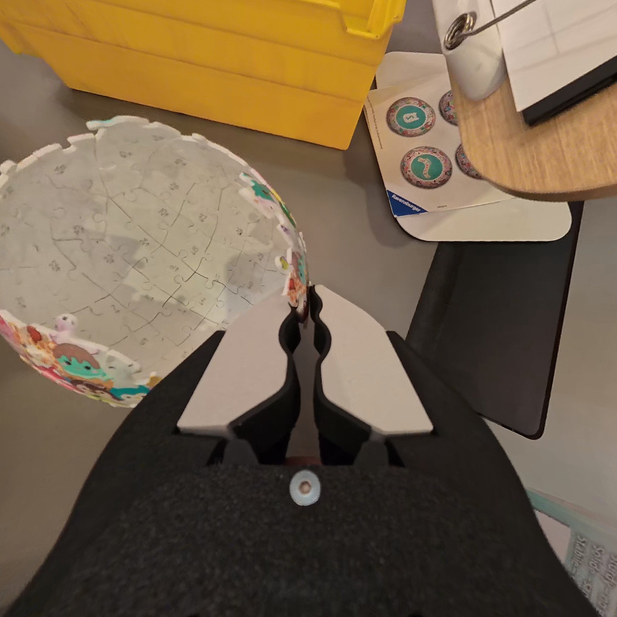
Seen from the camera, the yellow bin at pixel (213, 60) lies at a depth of 0.187m.
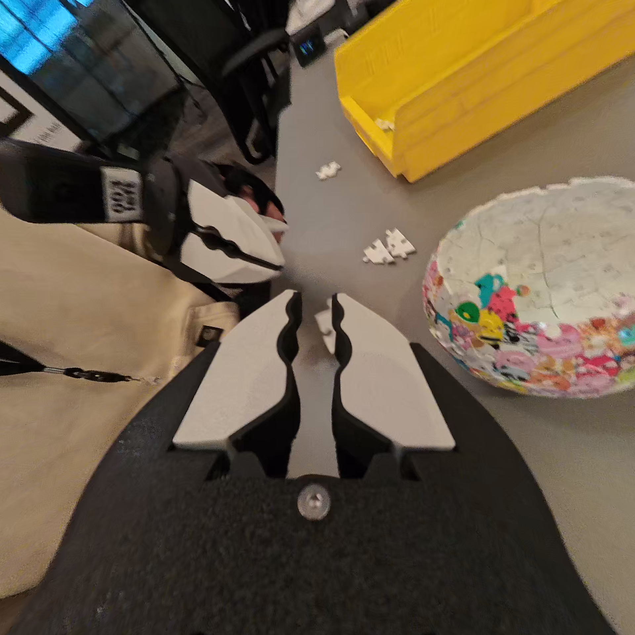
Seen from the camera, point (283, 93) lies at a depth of 1.117m.
